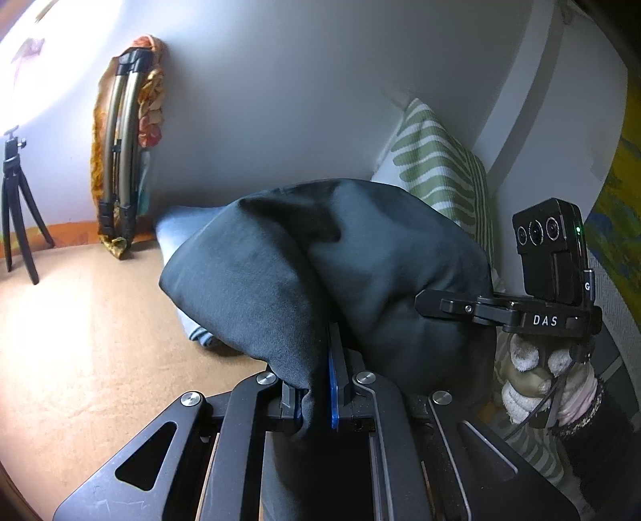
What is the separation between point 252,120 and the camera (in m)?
0.35

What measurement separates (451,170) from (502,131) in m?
0.50

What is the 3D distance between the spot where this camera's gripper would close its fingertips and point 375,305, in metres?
0.04

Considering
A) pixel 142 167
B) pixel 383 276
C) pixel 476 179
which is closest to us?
pixel 383 276

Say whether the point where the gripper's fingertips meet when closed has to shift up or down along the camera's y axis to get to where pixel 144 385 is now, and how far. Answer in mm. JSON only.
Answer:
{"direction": "down", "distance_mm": 75}

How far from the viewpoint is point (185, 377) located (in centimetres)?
19.5

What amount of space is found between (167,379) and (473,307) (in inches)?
10.16

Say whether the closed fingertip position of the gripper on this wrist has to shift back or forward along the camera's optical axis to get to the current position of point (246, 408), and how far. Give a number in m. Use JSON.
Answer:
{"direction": "back", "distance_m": 0.068}

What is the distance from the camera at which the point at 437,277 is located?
6.00 inches

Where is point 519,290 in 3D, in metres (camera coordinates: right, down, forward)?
(0.840, 0.099, 0.761)

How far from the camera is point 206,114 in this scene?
0.31 m

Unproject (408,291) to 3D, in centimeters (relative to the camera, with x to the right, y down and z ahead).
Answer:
(5.8, 1.5, 14.7)

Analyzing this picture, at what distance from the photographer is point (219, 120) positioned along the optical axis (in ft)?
1.06

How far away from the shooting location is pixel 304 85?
0.34 meters

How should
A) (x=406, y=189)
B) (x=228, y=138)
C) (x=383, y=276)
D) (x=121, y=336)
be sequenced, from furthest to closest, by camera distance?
(x=406, y=189) → (x=228, y=138) → (x=121, y=336) → (x=383, y=276)

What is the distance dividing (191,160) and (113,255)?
19.8 centimetres

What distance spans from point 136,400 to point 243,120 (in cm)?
40.8

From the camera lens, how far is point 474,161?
63.0 cm

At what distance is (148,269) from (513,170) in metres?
1.20

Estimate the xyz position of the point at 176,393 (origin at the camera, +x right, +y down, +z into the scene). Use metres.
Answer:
(-0.130, 0.117, 0.178)

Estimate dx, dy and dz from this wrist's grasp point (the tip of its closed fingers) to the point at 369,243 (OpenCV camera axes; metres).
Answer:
(0.033, -0.050, 0.019)

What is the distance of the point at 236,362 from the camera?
0.782 ft

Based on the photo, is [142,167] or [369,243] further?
[142,167]

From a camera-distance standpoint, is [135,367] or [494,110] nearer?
[135,367]

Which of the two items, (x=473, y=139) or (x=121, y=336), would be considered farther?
(x=473, y=139)

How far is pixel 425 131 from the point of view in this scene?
0.43m

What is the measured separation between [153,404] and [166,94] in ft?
1.32
